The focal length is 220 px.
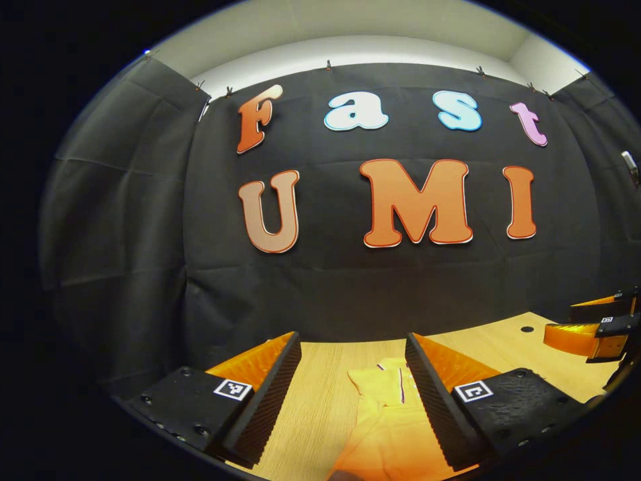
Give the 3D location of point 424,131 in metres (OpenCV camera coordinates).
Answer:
(0.371, -0.469, 0.634)

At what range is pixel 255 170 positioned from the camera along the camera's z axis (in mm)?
832

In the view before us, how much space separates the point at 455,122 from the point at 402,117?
0.217 m

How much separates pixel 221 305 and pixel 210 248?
28.2 centimetres

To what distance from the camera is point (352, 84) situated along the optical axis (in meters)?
0.718

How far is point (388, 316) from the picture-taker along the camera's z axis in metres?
0.708

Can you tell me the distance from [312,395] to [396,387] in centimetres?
21.6

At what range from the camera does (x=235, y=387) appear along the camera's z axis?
0.066 m

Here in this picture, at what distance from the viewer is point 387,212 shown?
0.678 meters

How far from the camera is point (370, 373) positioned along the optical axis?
485mm

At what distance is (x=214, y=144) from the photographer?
870mm

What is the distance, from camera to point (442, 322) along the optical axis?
66.2cm

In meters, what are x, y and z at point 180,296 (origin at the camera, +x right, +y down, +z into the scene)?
(-0.611, 0.262, 0.745)

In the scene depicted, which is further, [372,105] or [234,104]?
[234,104]

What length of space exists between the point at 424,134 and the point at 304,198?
52.8 centimetres

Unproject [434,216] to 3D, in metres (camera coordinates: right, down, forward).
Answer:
(0.381, -0.094, 0.643)

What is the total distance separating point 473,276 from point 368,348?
0.487 meters

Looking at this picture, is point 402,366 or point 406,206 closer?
point 402,366

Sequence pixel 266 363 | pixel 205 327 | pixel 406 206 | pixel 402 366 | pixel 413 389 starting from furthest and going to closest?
1. pixel 205 327
2. pixel 406 206
3. pixel 402 366
4. pixel 413 389
5. pixel 266 363

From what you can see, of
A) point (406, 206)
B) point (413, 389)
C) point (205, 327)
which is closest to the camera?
point (413, 389)

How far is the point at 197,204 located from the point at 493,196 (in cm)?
121.6

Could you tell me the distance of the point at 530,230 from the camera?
53.1 cm

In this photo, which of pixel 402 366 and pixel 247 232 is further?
pixel 247 232
